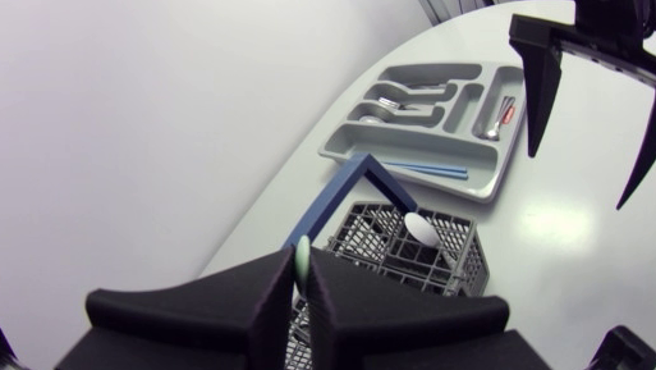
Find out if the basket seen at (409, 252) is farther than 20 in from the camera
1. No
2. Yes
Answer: 1
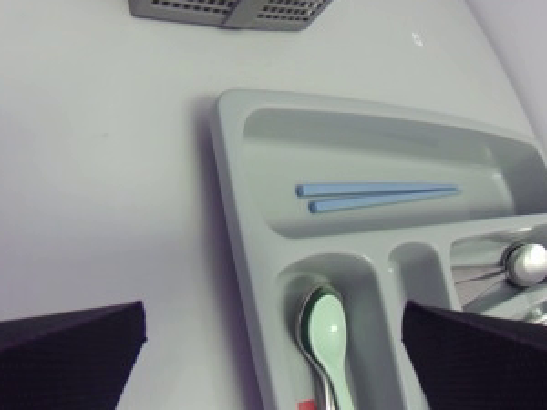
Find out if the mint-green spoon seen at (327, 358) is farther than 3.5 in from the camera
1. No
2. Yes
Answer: 2
